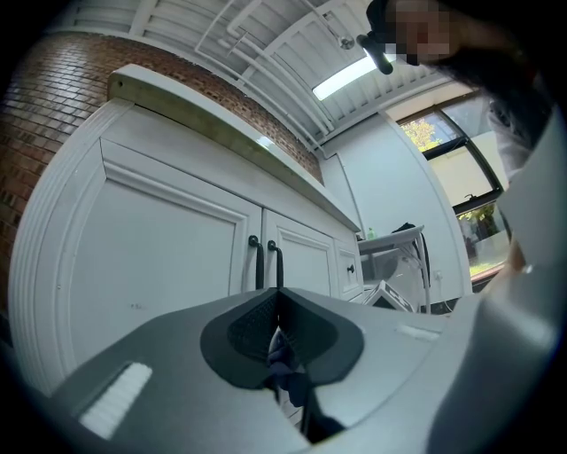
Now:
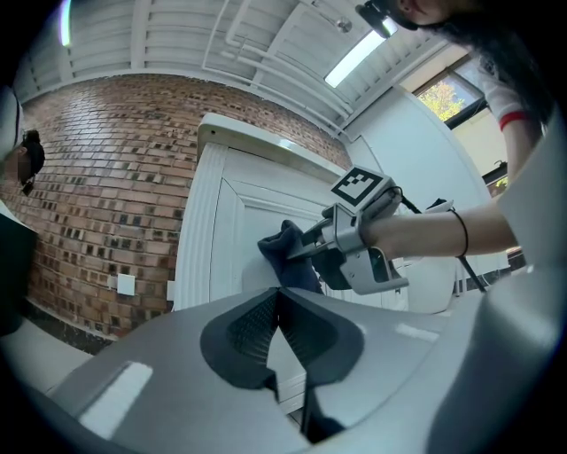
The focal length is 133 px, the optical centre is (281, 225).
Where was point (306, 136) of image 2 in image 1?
[281, 141]
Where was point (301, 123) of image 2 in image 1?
[278, 129]
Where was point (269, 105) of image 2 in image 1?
[250, 103]
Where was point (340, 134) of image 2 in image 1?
[317, 149]
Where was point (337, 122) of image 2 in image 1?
[316, 137]
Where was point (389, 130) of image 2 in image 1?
[364, 153]
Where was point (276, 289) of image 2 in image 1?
on the gripper
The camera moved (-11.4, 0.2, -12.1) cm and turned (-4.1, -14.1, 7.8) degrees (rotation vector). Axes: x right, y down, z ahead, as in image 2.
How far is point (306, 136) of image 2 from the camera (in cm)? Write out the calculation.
Same point in image 1: (281, 141)
Lens distortion: too large to triangulate
Depth by eye ≈ 143.3 cm
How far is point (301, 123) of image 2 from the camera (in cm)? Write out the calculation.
Same point in image 1: (278, 129)
Lens distortion: too large to triangulate
Depth by eye ≈ 150.1 cm
